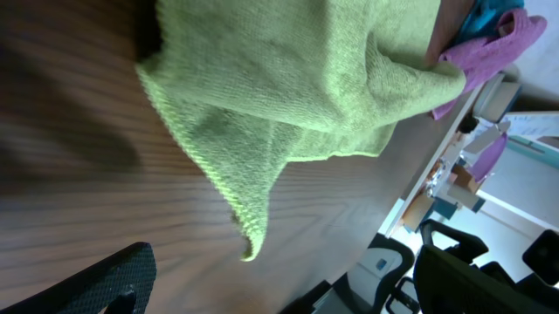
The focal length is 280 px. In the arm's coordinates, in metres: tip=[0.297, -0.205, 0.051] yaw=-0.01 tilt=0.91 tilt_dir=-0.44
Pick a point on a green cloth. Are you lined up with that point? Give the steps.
Green cloth: pixel (284, 79)
Where the gripper would land if lowered vertically: (171, 167)
Gap right in the picture: about 0.049 m
Gap up in the picture: about 0.029 m
Picture right, in the arm's axes = (cos(yaw), sin(yaw)) = (cos(-0.01), sin(-0.01)) = (1.000, -0.010)
Picture up, in the arm's axes = (-sin(yaw), cos(yaw)) = (0.010, 1.000)
Move = gap right * picture right + gap up * picture up = 0.049 * (1.000, -0.010) + 0.029 * (0.010, 1.000) = (0.049, 0.029) m
Target = tip + move = (0.297, -0.205) + (0.049, 0.029) = (0.346, -0.176) m
Length of the move = sqrt(0.049^2 + 0.029^2) = 0.057 m
Lined up (within 0.02 m)? 0.057 >= 0.02, so no
